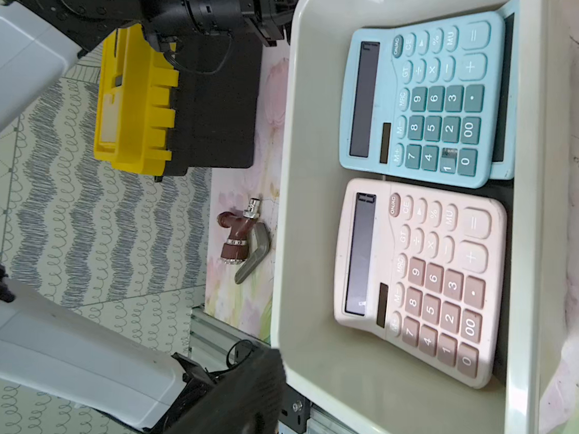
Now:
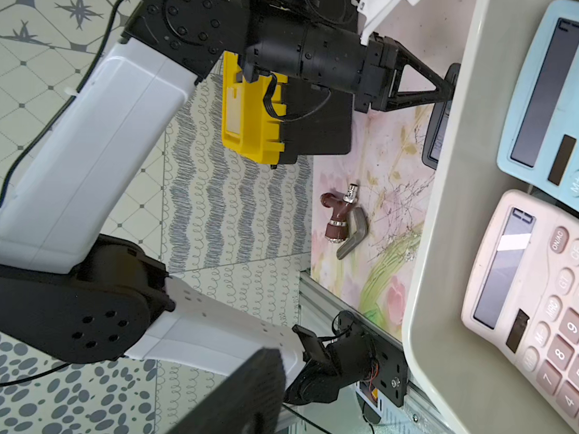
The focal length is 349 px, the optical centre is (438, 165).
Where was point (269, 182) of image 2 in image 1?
[156, 206]
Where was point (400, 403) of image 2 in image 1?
[303, 429]
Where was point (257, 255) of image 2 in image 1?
[135, 290]
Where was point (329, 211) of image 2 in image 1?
[226, 231]
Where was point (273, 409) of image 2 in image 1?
on the gripper
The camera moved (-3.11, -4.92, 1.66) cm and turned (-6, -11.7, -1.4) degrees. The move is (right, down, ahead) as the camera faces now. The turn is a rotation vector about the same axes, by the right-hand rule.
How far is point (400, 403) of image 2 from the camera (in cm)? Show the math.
Same point in image 1: (303, 429)
Lens distortion: small, but non-square pixels can throw off triangulation
Depth by eye ≈ 50.2 cm
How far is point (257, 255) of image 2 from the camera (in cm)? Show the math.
Same point in image 1: (135, 290)
Lens distortion: small, but non-square pixels can throw off triangulation
Depth by eye ≈ 74.4 cm
